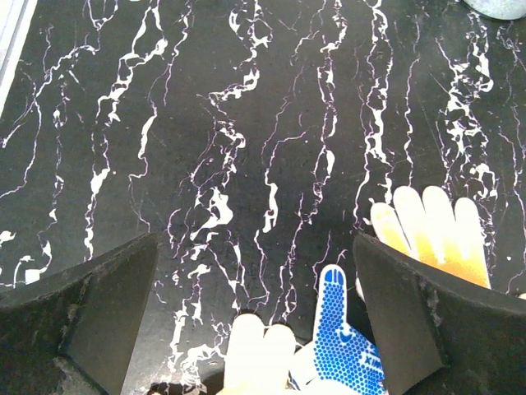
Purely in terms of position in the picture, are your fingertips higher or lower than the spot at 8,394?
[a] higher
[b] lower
a
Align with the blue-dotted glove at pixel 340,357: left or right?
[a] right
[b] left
a
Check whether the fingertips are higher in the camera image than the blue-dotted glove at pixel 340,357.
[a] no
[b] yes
b
